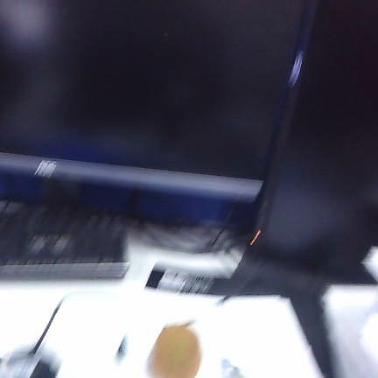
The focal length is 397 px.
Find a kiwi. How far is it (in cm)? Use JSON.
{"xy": [175, 354], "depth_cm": 39.3}
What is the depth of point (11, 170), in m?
0.556
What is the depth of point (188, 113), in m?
0.503
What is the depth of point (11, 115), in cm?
51.5
